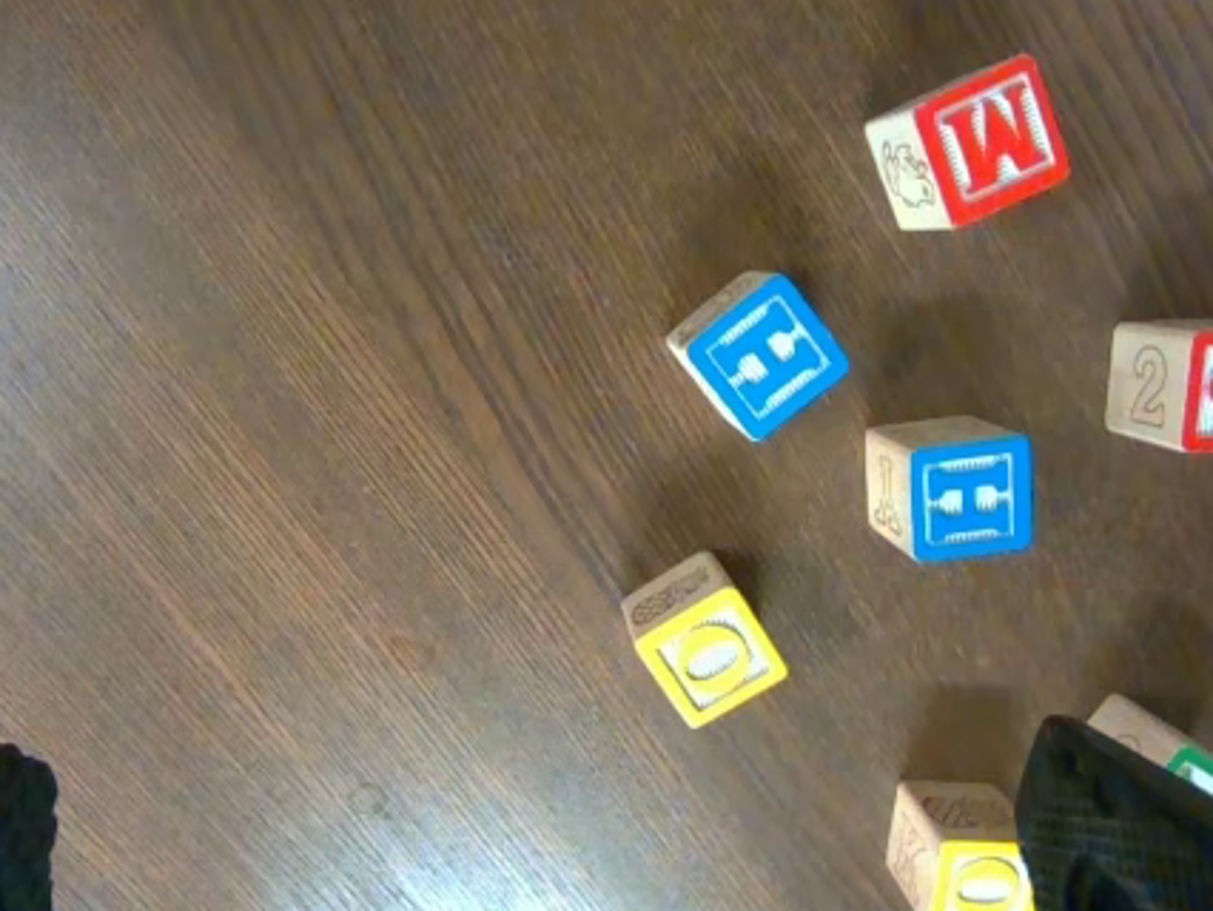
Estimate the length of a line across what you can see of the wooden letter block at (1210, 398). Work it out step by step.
Real size ~ 3.2 cm
Edge pixels: (1210, 320), (1210, 451)
Size in pixels = 451 - 320 = 131 px
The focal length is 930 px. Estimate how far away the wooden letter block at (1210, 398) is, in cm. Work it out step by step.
Depth = focal length * real size / size in pixels = 930 * 3.2 / 131 = 22.7 cm
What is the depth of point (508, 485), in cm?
26.3
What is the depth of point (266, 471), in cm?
26.3
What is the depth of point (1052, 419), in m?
0.26
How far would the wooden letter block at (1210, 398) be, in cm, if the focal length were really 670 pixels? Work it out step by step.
Depth = focal length * real size / size in pixels = 670 * 3.2 / 131 = 16.4 cm
